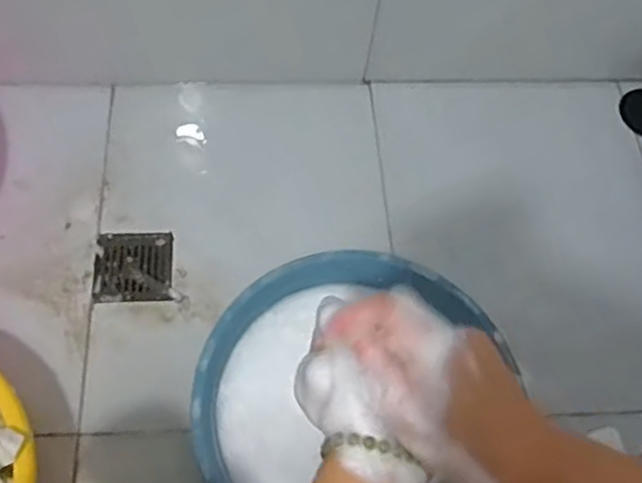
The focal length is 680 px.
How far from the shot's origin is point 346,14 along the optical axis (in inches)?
37.78

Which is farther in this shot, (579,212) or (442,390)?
(579,212)

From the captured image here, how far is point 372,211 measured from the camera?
3.173 feet

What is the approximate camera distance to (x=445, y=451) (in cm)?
34.2

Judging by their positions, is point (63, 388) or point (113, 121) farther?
point (113, 121)

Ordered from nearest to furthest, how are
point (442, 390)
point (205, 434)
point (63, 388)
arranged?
point (442, 390) → point (205, 434) → point (63, 388)

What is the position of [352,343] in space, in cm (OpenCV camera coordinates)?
(1.8, 5.6, 37.9)

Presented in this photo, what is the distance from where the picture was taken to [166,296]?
86.5 centimetres

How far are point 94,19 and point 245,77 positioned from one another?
0.235m

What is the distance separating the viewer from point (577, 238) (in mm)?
957

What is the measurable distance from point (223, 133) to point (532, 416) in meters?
0.733

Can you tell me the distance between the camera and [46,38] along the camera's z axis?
97.0 centimetres

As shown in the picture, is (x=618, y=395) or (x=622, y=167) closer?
(x=618, y=395)

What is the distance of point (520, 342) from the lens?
879mm

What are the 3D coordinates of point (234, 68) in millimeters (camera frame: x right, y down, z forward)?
(-132, -265, 1029)

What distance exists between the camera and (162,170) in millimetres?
941

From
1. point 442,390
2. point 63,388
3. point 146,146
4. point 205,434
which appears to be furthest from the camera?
point 146,146

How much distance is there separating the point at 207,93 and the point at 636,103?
664mm

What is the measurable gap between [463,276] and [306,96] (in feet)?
1.200

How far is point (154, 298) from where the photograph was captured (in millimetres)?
863

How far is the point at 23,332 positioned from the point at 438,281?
50.6cm

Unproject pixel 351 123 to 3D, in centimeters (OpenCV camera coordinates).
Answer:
(4.6, -17.7, 101.8)

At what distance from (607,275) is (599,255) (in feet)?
0.095
